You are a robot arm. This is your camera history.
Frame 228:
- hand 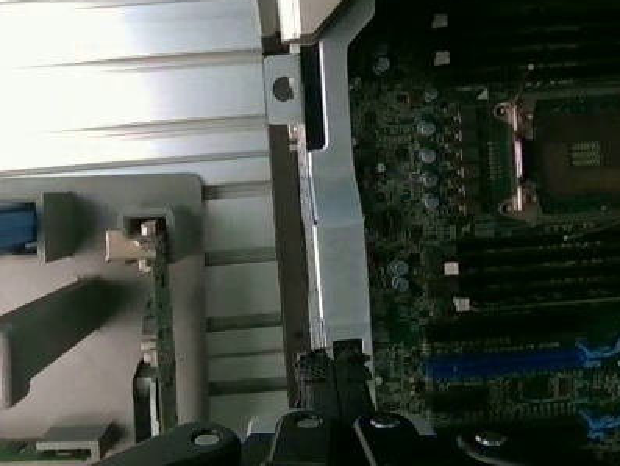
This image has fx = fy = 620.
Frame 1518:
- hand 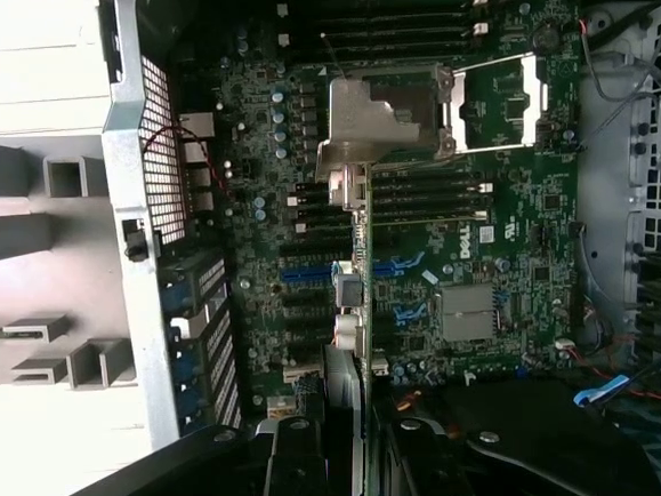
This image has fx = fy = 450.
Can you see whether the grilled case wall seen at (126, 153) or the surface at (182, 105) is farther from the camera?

The surface at (182, 105)

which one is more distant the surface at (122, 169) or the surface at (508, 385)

The surface at (508, 385)

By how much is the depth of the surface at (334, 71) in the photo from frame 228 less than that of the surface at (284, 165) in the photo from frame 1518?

0.138 metres

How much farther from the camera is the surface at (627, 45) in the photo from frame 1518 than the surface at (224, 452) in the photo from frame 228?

0.272 metres

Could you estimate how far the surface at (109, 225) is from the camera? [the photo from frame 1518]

About 0.366 metres

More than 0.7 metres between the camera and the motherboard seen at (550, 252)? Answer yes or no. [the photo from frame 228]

No

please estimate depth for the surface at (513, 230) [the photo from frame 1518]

About 0.368 metres

